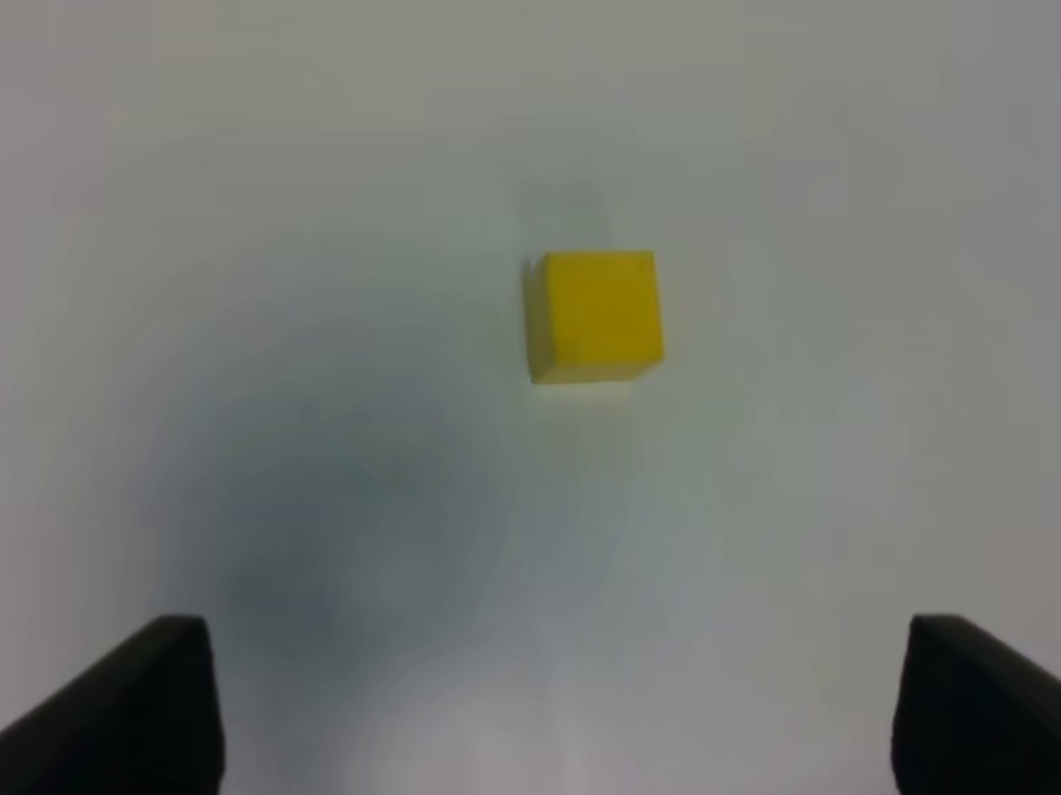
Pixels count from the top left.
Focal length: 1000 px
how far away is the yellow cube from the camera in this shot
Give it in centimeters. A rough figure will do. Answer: 34
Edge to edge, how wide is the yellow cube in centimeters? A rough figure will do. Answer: 5
